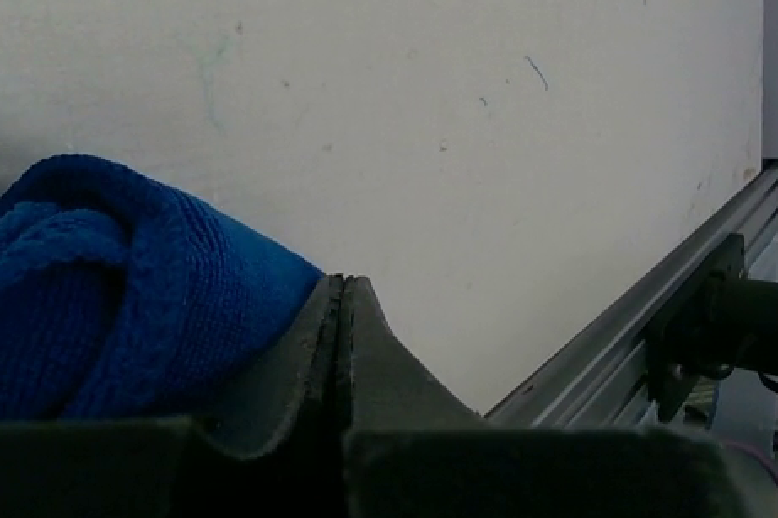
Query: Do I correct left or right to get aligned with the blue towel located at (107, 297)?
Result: Left.
